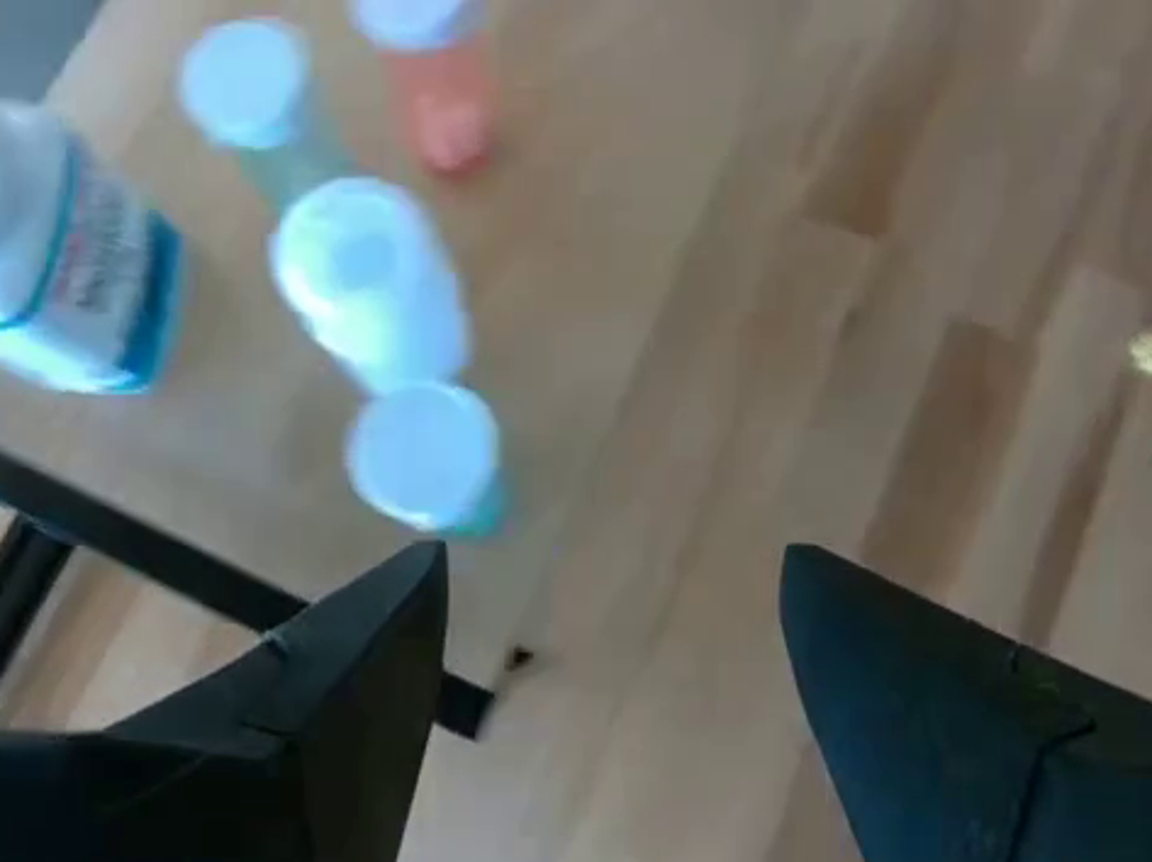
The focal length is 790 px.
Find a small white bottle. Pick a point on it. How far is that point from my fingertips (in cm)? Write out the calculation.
Where the fingertips would meet: at (631, 583), depth ≈ 11.0 cm
Small white bottle: at (361, 259), depth ≈ 15.6 cm
Forward = object depth - fingertip depth = 15.6 - 11.0 = 4.6 cm
Right of the fingertips ≈ -4.9 cm
Down from the fingertips ≈ -5.6 cm
Straight-line distance = √(forward² + right² + down²) = √(4.6² + (-4.9)² + (-5.6)²) = 8.7 cm
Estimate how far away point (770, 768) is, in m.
0.325
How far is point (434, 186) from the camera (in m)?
0.222
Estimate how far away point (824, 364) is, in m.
0.360
